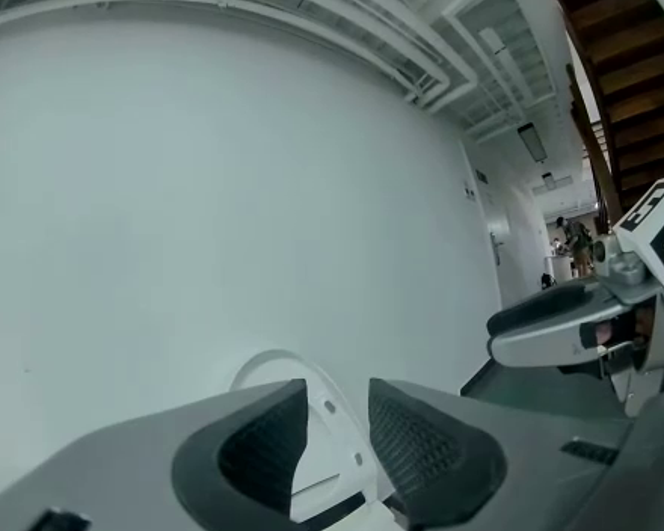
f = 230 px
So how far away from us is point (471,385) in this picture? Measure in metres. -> About 1.31 metres.
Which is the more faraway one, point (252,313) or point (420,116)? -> Point (420,116).
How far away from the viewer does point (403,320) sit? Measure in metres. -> About 1.05 metres.
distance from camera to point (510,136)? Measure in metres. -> About 2.41 metres.
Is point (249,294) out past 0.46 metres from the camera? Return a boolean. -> True
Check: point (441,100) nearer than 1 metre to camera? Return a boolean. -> False
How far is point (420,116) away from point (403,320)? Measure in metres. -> About 1.66 metres.
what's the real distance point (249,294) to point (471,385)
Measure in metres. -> About 1.54 metres.
